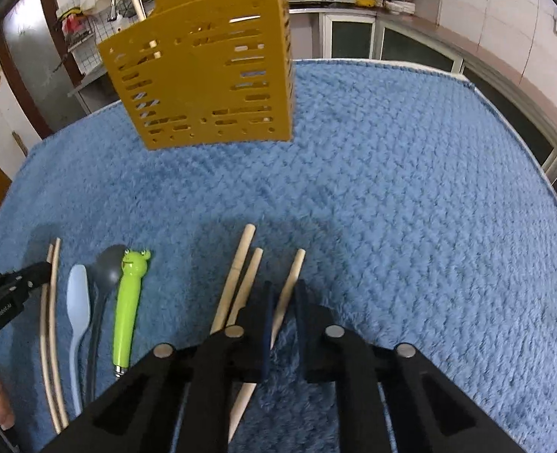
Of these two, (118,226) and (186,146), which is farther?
(186,146)

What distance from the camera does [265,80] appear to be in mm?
144

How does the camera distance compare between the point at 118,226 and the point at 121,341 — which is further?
the point at 118,226

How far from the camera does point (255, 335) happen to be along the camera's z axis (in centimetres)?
7.6

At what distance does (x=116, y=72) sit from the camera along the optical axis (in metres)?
0.128

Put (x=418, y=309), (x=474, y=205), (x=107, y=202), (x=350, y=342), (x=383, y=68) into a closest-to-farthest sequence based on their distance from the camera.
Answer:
(x=350, y=342)
(x=418, y=309)
(x=474, y=205)
(x=107, y=202)
(x=383, y=68)

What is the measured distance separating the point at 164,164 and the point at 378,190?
185 mm

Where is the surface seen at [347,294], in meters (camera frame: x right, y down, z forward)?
(0.039, 0.038, 0.124)

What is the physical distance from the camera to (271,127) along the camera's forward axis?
0.603 ft

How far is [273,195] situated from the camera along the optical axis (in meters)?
0.162

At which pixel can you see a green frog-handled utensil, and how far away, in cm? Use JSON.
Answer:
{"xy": [129, 303], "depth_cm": 12.1}

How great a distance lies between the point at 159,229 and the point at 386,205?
0.164m

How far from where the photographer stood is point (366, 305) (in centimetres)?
11.9

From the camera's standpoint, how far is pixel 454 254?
0.126 metres

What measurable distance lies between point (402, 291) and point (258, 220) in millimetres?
101

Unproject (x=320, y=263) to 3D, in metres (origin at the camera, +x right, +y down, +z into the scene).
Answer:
(0.025, 0.021, 0.135)

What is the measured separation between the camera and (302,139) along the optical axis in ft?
0.622

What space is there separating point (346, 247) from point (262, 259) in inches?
2.01
